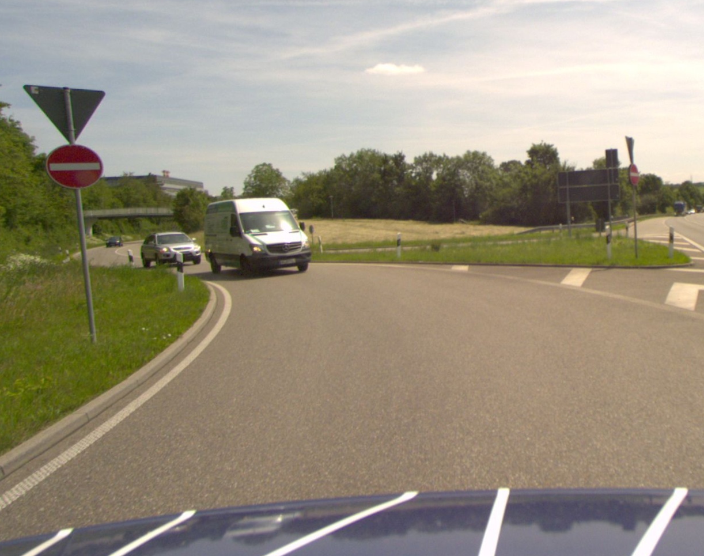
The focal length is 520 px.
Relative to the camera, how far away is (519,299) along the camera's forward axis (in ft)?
32.4

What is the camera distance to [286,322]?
1016cm

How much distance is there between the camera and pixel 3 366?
320 inches

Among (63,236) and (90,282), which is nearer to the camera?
(90,282)

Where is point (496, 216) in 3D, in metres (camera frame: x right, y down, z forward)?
(17.32, -7.22, 60.24)

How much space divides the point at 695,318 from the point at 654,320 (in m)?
0.62

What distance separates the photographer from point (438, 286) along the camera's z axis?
12.8 metres

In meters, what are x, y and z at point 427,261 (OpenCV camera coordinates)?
(2.62, -0.51, 17.66)

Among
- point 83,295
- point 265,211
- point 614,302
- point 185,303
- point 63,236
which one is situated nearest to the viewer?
point 614,302

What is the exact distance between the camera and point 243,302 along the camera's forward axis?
1318 centimetres

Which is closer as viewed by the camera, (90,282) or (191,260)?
(90,282)

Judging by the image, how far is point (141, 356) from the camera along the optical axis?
771 centimetres

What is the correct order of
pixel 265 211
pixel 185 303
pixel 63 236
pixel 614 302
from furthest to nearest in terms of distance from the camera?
pixel 63 236 → pixel 265 211 → pixel 185 303 → pixel 614 302

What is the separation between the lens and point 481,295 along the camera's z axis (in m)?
10.9

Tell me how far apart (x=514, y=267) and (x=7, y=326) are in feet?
35.9

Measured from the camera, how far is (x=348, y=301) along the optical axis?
38.5ft

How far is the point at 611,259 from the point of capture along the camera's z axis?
43.3ft

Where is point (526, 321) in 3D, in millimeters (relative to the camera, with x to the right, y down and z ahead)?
(2757, 714, 7948)

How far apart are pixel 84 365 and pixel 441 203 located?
6484 cm

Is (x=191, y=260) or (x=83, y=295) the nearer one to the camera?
(x=83, y=295)

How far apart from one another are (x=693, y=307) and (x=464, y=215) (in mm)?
62314

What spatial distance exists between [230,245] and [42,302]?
7566 mm

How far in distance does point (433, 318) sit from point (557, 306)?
2.26 metres
